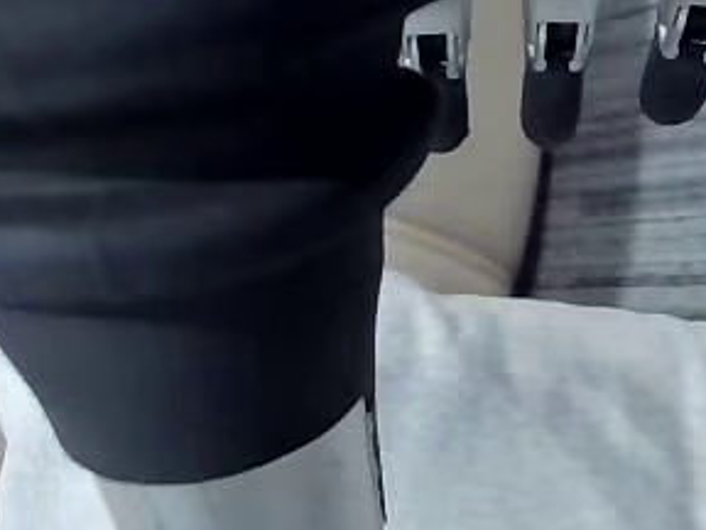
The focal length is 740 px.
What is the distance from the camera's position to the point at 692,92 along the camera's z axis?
0.535ft

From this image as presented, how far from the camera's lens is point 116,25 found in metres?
0.047

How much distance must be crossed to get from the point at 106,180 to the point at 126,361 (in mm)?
14

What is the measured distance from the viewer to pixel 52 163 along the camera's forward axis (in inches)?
2.18

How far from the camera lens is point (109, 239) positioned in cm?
5.5

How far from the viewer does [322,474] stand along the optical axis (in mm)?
67

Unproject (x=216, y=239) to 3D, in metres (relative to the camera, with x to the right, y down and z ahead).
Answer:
(-0.010, -0.002, 0.055)

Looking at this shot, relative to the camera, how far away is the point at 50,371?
6.2cm

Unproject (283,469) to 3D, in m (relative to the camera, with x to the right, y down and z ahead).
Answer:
(-0.006, 0.018, 0.064)

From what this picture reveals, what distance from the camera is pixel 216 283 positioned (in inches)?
2.21

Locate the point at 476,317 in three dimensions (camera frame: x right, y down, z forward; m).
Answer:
(0.043, 0.018, 0.255)

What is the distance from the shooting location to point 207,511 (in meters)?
0.064

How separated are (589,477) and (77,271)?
201 millimetres

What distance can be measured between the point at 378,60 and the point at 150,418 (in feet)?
0.109

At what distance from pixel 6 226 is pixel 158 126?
14 millimetres

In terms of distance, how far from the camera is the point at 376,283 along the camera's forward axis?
0.068 meters
